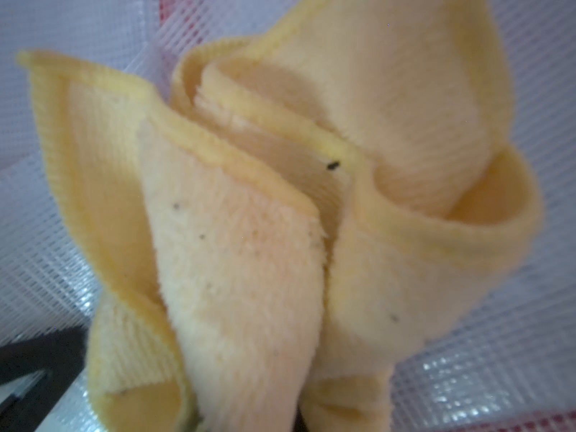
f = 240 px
From the lens, point (352, 139) is about 61 mm away.
Measured in 3D, the distance from point (297, 133) to point (9, 198) is 123 mm.
From point (352, 139) to point (10, 20) it is 138 mm.
distance from point (29, 288) to point (551, 62) is roughly 206 mm
Point (29, 288) lies at roughly 97 mm from the camera.
The distance from the camera to point (551, 62) is 79 mm.
